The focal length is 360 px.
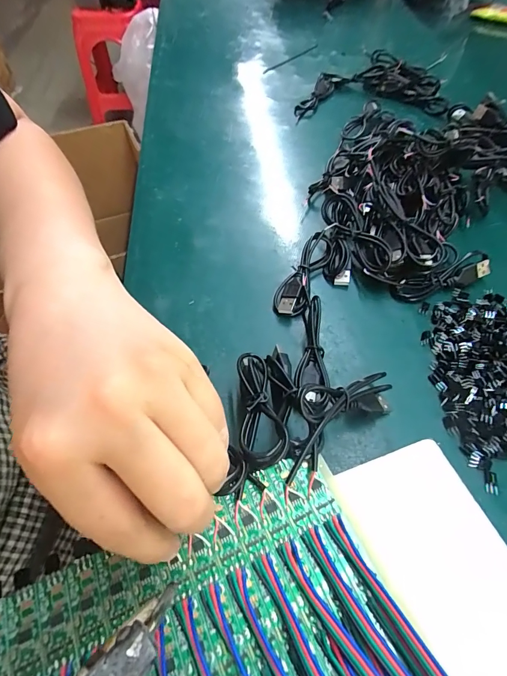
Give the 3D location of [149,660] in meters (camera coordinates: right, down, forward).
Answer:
(-0.034, 0.104, 0.116)

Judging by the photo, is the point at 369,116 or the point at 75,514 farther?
the point at 369,116

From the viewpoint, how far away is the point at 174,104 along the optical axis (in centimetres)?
49.2

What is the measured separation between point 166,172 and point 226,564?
0.377m

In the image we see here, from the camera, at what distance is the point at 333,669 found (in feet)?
0.444

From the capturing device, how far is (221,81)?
1.693 feet

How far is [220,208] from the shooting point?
353 millimetres

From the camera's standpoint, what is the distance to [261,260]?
31.3 centimetres

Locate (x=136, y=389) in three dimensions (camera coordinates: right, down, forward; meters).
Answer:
(-0.038, 0.016, 0.114)

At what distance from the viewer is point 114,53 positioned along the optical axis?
1604 mm

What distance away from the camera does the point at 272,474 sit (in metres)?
0.177

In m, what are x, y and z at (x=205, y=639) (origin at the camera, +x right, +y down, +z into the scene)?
(-0.019, 0.119, 0.141)

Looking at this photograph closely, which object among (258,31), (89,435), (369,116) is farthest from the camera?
(258,31)

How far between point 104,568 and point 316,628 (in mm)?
92

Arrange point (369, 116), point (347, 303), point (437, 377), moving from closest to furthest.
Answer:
1. point (437, 377)
2. point (347, 303)
3. point (369, 116)

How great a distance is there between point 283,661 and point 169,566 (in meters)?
0.057

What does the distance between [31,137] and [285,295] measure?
0.675 feet

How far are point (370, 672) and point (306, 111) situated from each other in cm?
53.6

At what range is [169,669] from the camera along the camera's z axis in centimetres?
13.6

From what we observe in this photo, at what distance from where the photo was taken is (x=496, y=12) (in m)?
0.662

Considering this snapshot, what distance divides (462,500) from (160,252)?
28.5 centimetres

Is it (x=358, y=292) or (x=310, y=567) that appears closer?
(x=310, y=567)

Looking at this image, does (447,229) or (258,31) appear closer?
(447,229)
